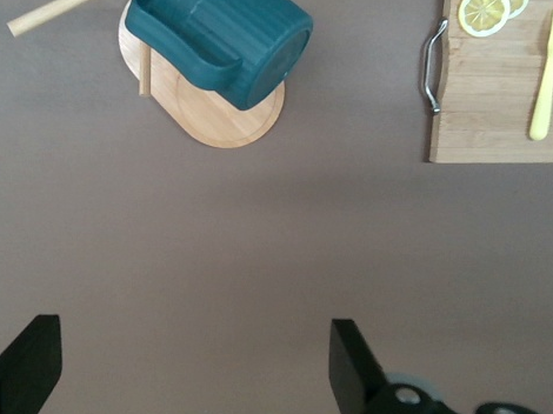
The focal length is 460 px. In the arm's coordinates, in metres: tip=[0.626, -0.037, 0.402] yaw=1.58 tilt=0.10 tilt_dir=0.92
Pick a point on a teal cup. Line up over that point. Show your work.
Teal cup: pixel (220, 24)
Going straight down, the gripper lands at: (191, 173)
Gap right in the image ≈ 0.020 m
Gap up in the image ≈ 0.132 m
Image right, in the arm's axes = (cos(yaw), sin(yaw)) = (cos(1.58), sin(1.58)) = (-0.009, 1.000)
Image up, in the arm's axes = (-sin(yaw), cos(yaw)) = (-1.000, -0.009)
Move = gap right × image right + gap up × image up = 0.020 × (-0.009, 1.000) + 0.132 × (-1.000, -0.009) = (-0.132, 0.019) m
Goal = tip + move = (0.626, -0.037) + (-0.132, 0.019) = (0.494, -0.018) m
Length of the move = √((-0.132)² + 0.019²) = 0.133 m
Lined up before the move (within 0.02 m)? 0.133 ≥ 0.02, so no
